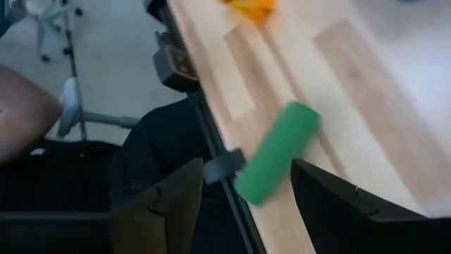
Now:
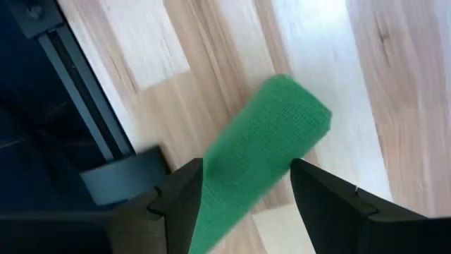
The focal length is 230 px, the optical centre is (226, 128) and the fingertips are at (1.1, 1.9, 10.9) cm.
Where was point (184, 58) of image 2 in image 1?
[253, 103]
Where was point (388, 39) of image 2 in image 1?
[356, 77]
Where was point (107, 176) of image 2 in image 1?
[213, 164]
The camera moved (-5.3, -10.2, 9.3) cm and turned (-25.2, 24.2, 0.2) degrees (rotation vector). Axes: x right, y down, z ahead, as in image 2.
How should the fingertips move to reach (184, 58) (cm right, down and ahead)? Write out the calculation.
Match in image 1: (253, 103)
Lens distortion: small
Corrected for the turn = (253, 103) rotated by (25.2, -24.2, -0.2) degrees = (147, -18)
Parallax in y = -18 - 58 = -76 px
Pixels from centre = -18 - 128 = -146 px
Depth = (focal length × move down - pixels from centre × move ahead) / parallax = (230 × (-10.2) - (-146) × 9.3) / (-76) = (-2346 - (-1357.8)) / (-76) = -988.2 / (-76) = 13.0 cm
Right of the camera = (x - centre x) × depth / focal length = (184 - 226) × 13.0 / 230 = -2.4 cm
Down from the camera = (y - centre y) × depth / focal length = (58 - 128) × 13.0 / 230 = -4.0 cm
Offset = (right, down, depth) - fingertips = (-2.4, -4.0, 13.0) - (1.1, 1.9, 10.9) = (-3.5, -5.9, 2.1) cm
Would closing now pinch that exact spot? no
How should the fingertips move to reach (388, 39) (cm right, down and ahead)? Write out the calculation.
Match in image 1: (356, 77)
Lens distortion: small
Corrected for the turn = (356, 77) rotated by (25.2, -24.2, -0.2) degrees = (259, -33)
Parallax in x = 259 - 388 = -129 px
Pixels from centre = 259 - 226 = 33 px
Depth = (focal length × move right - pixels from centre × move ahead) / parallax = (230 × (-5.3) - 33 × 9.3) / (-129) = (-1219 - 306.9) / (-129) = -1525.9 / (-129) = 11.8 cm
Right of the camera ≈ 8.4 cm
Down from the camera ≈ -4.7 cm
Offset = (right, down, depth) - fingertips = (8.4, -4.7, 11.8) - (1.1, 1.9, 10.9) = (7.3, -6.6, 0.9) cm
Would closing now pinch that exact spot? no
